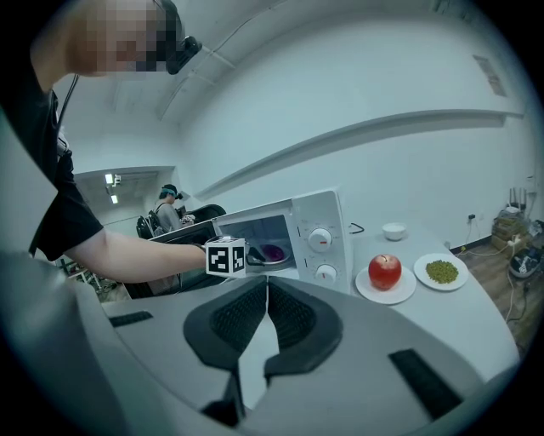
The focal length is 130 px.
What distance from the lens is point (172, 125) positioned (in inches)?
76.33

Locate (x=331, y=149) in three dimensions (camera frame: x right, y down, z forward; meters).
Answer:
(0.603, -0.638, 1.123)

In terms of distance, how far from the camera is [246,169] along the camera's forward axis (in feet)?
5.197

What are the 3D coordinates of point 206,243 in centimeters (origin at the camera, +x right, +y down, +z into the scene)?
(-13.4, 6.2, 25.5)

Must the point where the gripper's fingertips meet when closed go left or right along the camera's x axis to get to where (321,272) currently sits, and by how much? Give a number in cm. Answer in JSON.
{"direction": "right", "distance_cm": 10.5}

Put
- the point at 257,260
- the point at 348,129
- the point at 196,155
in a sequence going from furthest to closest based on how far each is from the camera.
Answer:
the point at 196,155, the point at 348,129, the point at 257,260

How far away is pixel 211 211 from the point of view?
830 mm

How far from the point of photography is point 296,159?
1.317 metres

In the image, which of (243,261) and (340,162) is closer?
(243,261)

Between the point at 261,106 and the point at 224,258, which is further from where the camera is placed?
the point at 261,106

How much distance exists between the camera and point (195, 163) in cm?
199.4

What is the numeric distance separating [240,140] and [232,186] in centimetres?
66.4

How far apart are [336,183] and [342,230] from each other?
1.168 m

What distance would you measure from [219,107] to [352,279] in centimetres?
228.9

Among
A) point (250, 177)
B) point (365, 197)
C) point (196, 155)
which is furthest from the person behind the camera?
point (196, 155)

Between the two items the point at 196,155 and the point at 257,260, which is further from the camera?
the point at 196,155

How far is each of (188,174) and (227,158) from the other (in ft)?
3.773

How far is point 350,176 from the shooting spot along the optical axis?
1099mm

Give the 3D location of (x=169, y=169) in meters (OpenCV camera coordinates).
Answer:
(-1.981, -0.874, 2.090)

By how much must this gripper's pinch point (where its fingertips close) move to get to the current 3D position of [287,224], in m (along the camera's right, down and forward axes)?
(0.048, -0.030, 0.188)

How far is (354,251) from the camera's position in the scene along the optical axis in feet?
1.386

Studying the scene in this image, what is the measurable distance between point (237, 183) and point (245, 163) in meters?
0.371

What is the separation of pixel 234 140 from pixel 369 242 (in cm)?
172.1

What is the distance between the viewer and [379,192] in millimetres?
996

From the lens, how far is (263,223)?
670 millimetres

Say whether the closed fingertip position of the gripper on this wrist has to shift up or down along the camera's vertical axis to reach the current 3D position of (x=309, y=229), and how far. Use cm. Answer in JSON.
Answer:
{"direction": "up", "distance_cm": 2.5}

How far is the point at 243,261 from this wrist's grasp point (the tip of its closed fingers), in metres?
0.191
